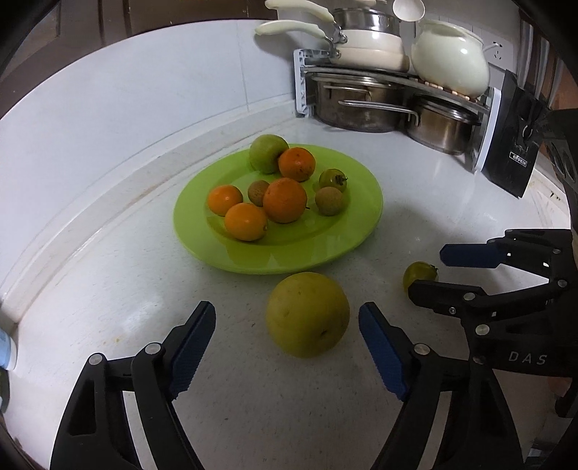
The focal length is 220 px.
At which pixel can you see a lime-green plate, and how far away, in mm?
[358,232], 179 mm

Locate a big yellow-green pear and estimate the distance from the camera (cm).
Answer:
(306, 314), 10.8 cm

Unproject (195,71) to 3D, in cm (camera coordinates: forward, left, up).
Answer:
(25.3, 14.5, 27.8)

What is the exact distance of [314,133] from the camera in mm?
382

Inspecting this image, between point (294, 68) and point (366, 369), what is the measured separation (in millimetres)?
513

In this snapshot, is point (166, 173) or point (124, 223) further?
point (166, 173)

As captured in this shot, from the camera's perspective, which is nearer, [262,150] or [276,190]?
[276,190]

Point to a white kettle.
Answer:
(451,61)

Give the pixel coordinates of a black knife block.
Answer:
(512, 145)

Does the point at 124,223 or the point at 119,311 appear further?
the point at 124,223

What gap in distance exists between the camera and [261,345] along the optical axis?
13.9cm

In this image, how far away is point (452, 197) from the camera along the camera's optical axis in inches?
9.27

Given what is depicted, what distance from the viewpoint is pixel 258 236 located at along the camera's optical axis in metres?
0.18

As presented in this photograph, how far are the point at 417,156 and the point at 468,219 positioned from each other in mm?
166

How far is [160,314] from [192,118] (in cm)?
30.8

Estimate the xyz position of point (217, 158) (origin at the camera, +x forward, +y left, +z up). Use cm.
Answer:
(33.8, 11.6, 14.5)

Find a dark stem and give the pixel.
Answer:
(435, 268)

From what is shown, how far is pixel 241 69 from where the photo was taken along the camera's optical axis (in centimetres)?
31.0

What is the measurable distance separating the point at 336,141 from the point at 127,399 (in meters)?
0.44

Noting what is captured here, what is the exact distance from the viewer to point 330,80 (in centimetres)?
32.2

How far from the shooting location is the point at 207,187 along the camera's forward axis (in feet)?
0.82

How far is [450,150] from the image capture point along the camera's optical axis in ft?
1.07
